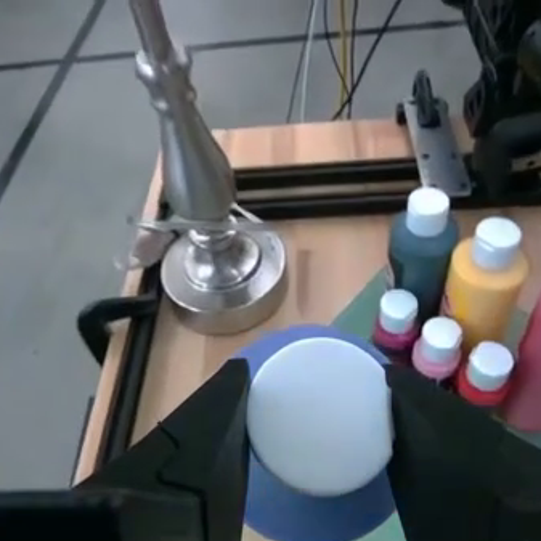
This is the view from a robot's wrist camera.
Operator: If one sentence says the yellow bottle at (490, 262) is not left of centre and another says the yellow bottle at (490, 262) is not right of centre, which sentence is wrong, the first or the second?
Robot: the second
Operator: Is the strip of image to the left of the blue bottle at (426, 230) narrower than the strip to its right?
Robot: no
